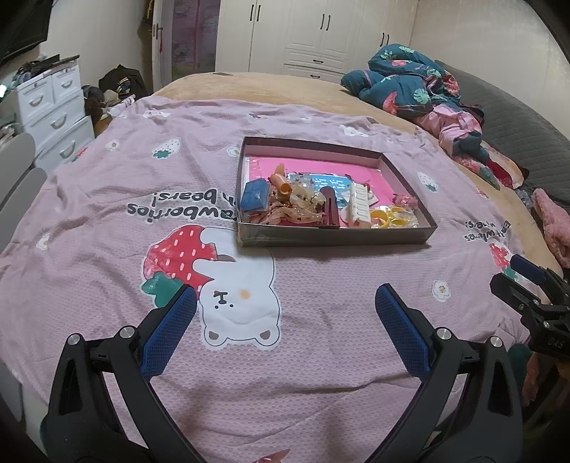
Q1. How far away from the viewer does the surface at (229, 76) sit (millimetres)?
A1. 1163 millimetres

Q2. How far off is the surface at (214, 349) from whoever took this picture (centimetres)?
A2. 17 centimetres

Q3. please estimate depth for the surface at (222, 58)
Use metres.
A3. 1.87 metres

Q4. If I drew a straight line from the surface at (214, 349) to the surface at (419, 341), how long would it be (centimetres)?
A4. 17 centimetres

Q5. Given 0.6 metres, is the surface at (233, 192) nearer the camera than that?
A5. Yes

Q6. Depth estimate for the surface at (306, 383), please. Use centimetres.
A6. 15 centimetres

